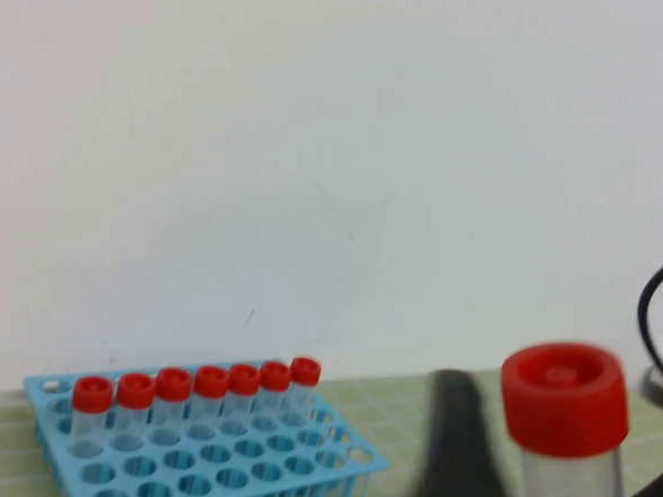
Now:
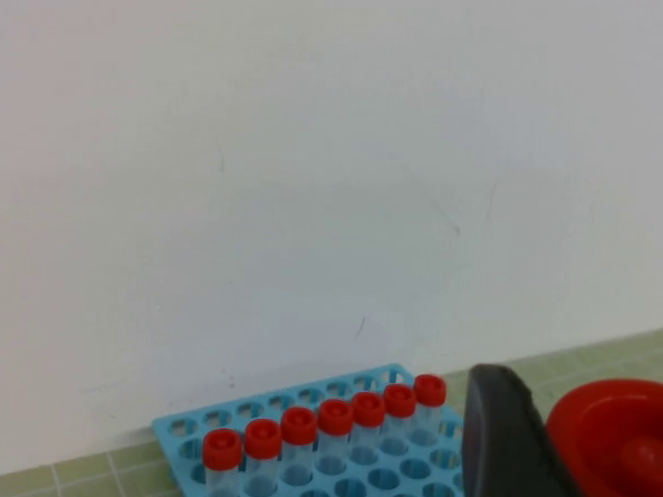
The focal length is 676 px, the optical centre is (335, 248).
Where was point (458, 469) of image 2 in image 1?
[321, 447]
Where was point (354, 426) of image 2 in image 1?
[228, 393]
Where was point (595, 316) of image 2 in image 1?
[468, 343]
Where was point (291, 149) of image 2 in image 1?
[202, 129]
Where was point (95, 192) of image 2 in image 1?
[2, 135]
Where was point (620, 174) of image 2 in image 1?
[499, 211]
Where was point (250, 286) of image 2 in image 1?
[144, 257]
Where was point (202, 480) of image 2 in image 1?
[68, 431]
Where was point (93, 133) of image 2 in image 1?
[9, 77]
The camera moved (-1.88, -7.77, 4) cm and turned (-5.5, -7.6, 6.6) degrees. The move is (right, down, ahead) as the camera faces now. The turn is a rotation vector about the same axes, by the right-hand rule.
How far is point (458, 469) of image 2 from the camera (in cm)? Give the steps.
In image 1: (321, 447)
Lens distortion: small
Without the rotation = (321, 447) rotated by (5.5, 7.6, -6.6) degrees = (429, 375)
Shift in y = 375 - 469 = -94 px
Pixels from centre = 375 - 248 = 127 px
Depth = (focal length * move down - pixels from centre * move ahead) / shift = (676 * (-7.77) - 127 * 4) / (-94) = (-5252.52 - 508) / (-94) = -5760.52 / (-94) = 61.3 cm
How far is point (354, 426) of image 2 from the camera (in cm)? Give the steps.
In image 1: (228, 393)
Lens distortion: small
Without the rotation = (228, 393) rotated by (5.5, 7.6, -6.6) degrees = (333, 331)
Shift in y = 331 - 426 = -95 px
Pixels from centre = 331 - 248 = 83 px
Depth = (focal length * move down - pixels from centre * move ahead) / shift = (676 * (-7.77) - 83 * 4) / (-95) = (-5252.52 - 332) / (-95) = -5584.52 / (-95) = 58.8 cm
